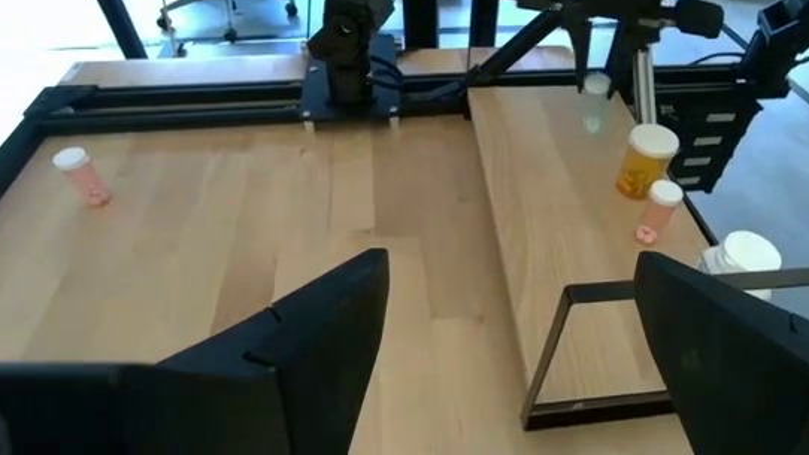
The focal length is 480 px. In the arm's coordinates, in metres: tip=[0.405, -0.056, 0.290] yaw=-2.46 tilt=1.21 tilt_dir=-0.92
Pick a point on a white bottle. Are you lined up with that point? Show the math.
White bottle: pixel (745, 252)
Where the gripper would land if lowered vertically: below the image
Offset right in the image ~ 0.193 m
Offset up in the image ~ 0.157 m
Image right, in the arm's axes = (cos(yaw), sin(yaw)) = (cos(-2.46), sin(-2.46)) = (-0.777, -0.630)
Image up, in the arm's axes = (-sin(yaw), cos(yaw)) = (0.630, -0.777)
Move = offset right * image right + offset up * image up = 0.193 * (-0.777, -0.630) + 0.157 * (0.630, -0.777) = (-0.051, -0.244) m
New position = tip + move = (0.405, -0.056) + (-0.051, -0.244) = (0.354, -0.300) m
Length of the move = sqrt((-0.051)**2 + (-0.244)**2) = 0.249 m
Lined up (within 0.02 m)? 0.249 >= 0.02, so no
